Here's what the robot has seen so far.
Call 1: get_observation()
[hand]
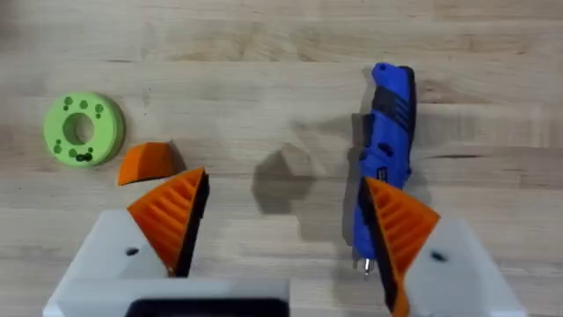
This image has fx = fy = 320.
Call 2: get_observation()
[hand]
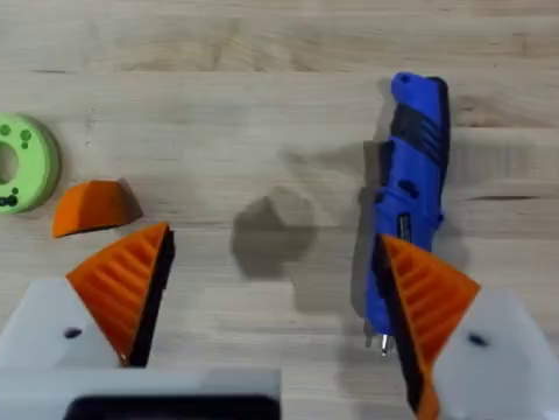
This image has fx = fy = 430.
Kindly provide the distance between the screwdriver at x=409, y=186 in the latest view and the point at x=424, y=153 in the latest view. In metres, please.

0.027 m

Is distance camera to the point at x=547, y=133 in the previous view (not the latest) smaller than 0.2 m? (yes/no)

no

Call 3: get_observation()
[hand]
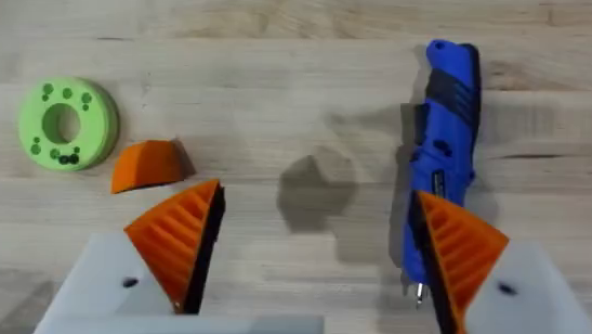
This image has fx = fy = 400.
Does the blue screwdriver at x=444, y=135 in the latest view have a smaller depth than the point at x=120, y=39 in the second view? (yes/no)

yes

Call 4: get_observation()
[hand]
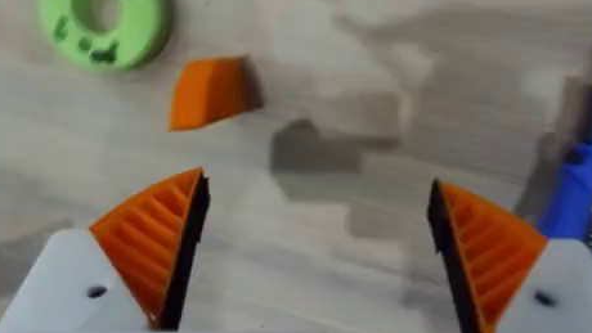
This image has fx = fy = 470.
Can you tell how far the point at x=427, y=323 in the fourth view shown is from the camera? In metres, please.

0.356 m

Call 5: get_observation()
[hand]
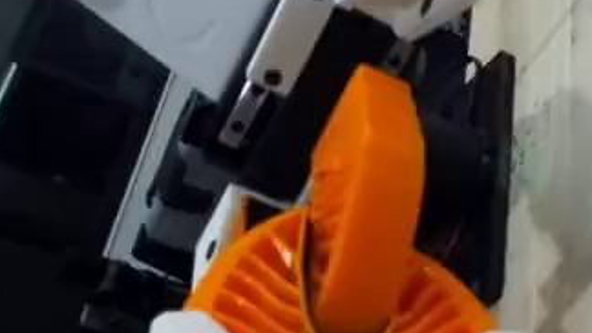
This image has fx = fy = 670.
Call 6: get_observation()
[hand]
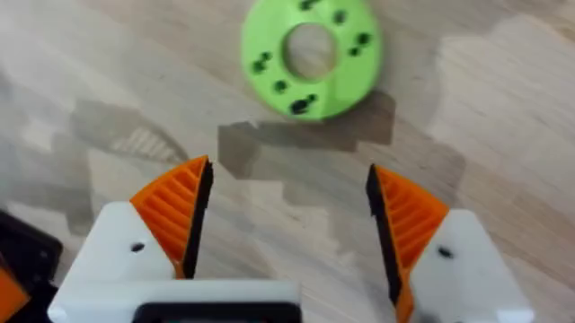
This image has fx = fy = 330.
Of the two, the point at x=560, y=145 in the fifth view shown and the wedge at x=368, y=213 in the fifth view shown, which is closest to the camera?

the wedge at x=368, y=213 in the fifth view shown

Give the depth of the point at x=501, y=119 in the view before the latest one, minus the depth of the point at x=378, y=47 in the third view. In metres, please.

0.097 m

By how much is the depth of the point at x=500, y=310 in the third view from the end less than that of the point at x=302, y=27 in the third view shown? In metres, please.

0.259 m

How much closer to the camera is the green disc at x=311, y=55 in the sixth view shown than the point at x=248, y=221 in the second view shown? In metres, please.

0.147 m

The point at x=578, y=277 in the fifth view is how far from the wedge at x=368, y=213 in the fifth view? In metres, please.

0.211 m

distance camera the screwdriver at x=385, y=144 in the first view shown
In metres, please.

0.329 m

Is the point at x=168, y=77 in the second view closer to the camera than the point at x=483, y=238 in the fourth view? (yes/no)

no

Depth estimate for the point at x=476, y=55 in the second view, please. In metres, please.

0.356 m

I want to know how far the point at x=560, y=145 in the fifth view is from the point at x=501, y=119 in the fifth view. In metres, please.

0.069 m

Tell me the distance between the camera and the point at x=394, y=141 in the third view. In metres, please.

0.361 m

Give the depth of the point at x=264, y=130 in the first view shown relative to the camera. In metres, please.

0.376 m

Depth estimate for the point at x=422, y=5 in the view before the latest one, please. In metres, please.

0.243 m

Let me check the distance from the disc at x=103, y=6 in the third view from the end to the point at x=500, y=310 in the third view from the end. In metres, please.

0.330 m

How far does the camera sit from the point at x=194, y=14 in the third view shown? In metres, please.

0.379 m

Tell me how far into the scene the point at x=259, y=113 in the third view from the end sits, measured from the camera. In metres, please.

0.340 m

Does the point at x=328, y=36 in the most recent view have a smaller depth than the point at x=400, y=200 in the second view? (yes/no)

yes

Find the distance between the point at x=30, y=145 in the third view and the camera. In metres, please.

0.385 m

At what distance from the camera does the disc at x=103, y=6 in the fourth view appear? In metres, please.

0.338 m

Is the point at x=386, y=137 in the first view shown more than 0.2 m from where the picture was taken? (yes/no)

yes

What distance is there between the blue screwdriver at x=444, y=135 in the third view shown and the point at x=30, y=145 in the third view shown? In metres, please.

0.375 m

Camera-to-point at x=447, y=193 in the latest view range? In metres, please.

0.254 m

